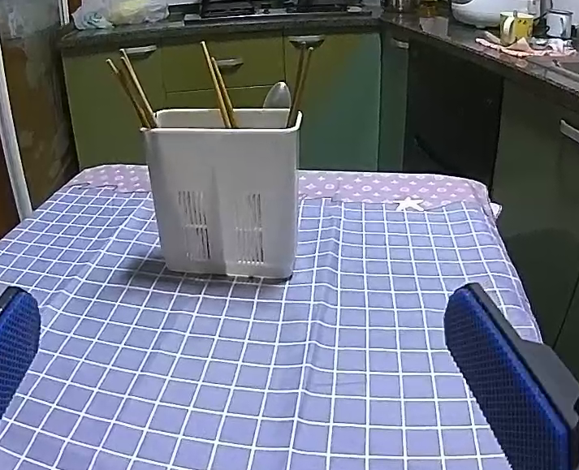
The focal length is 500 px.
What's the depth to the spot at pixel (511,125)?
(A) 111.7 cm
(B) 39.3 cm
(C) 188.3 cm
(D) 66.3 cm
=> (A)
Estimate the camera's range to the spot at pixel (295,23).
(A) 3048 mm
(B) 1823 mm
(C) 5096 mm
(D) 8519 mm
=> (B)
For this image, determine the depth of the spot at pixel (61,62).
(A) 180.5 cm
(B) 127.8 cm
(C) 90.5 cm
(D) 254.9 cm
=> (A)
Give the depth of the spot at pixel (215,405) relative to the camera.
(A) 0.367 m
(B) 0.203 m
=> (A)
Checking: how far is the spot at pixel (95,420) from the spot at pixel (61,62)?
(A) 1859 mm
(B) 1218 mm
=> (A)
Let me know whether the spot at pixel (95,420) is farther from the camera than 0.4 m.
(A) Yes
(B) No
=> (B)
